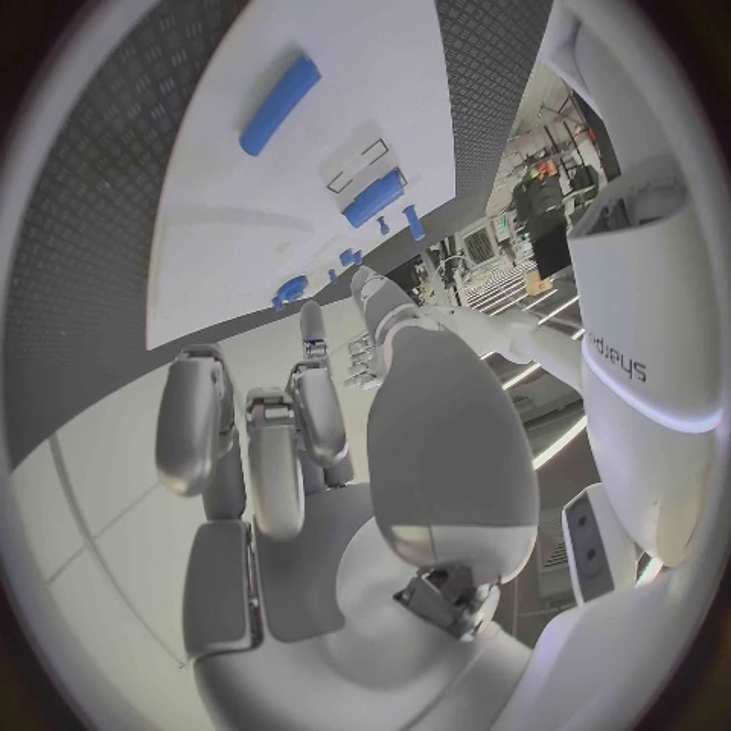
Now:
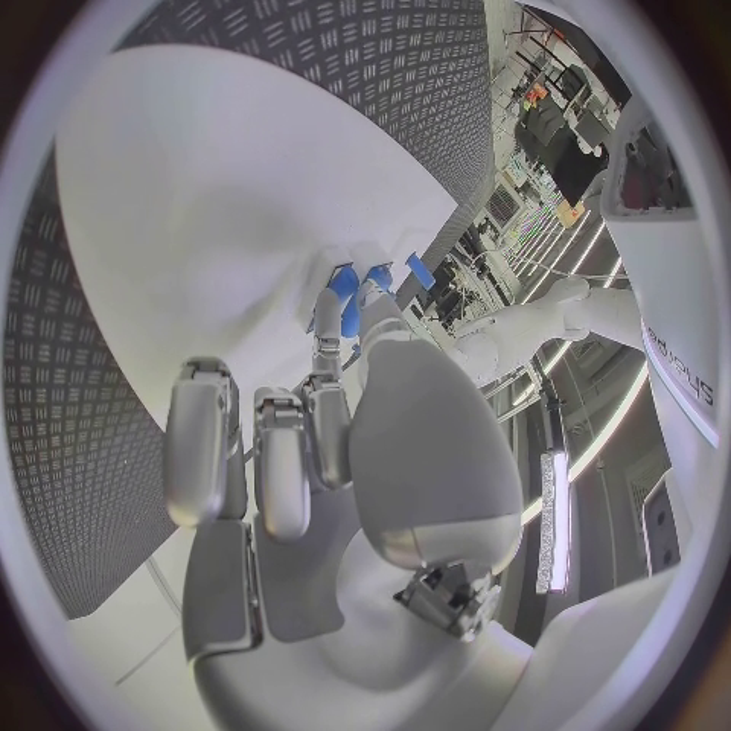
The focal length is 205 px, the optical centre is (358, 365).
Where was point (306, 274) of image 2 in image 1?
[356, 132]
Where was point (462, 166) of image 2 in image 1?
[472, 161]
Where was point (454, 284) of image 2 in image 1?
[418, 290]
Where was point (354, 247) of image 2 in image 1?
[389, 146]
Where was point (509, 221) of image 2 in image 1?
[481, 263]
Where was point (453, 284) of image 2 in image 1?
[417, 290]
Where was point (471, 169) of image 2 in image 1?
[476, 172]
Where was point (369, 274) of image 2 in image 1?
[394, 170]
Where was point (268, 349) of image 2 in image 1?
[292, 176]
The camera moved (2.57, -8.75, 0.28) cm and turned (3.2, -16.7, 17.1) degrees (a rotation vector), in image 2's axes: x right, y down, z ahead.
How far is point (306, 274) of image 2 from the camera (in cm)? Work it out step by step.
Match in image 1: (356, 132)
Lens distortion: too large to triangulate
Depth ≈ 12.4 cm
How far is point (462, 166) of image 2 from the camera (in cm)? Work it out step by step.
Match in image 1: (472, 161)
Lens distortion: too large to triangulate
Depth ≈ 18.1 cm
